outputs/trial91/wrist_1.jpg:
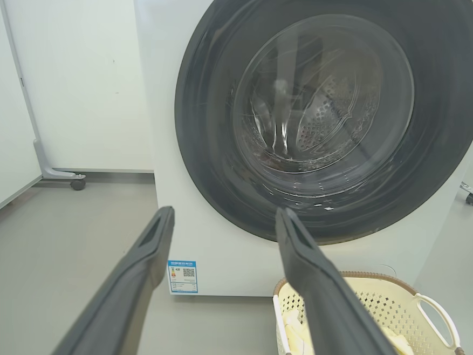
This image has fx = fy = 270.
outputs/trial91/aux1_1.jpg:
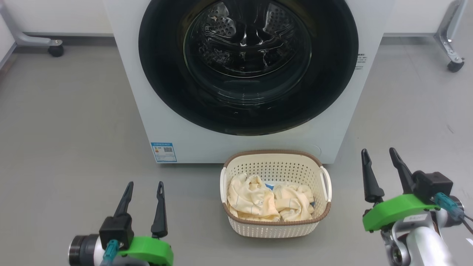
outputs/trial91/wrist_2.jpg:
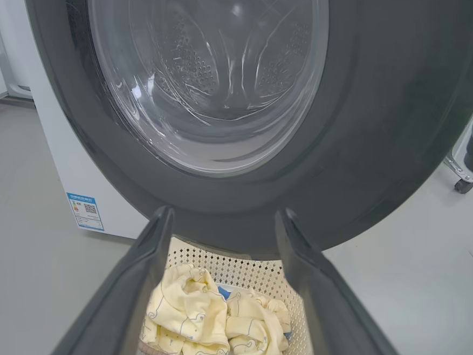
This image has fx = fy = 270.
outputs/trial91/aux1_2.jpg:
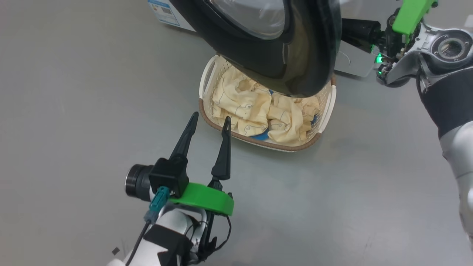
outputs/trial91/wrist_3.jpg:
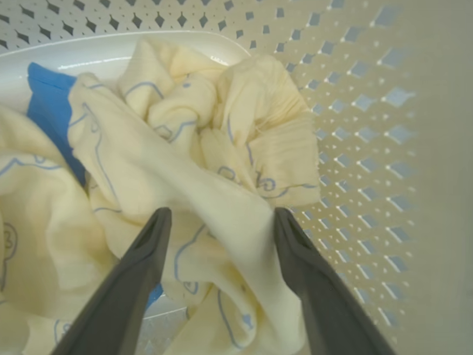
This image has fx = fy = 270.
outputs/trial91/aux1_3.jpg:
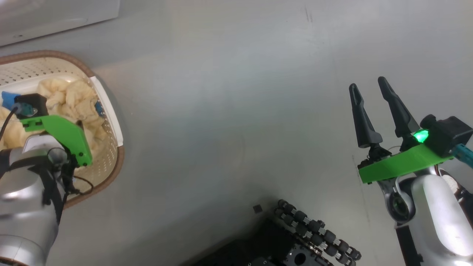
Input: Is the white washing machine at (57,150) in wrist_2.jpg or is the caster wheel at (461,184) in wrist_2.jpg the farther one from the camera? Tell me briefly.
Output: It's the caster wheel.
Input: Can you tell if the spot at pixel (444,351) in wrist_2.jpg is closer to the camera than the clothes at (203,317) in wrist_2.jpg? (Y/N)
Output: N
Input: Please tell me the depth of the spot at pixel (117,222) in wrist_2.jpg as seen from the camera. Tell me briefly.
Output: The depth is 22.7 in.
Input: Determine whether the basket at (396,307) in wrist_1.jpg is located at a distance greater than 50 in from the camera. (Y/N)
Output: N
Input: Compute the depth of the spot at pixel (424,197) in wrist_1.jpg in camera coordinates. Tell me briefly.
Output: It's about 18.7 in away.
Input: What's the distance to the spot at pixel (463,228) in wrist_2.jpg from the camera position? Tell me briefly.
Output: About 33.1 in.
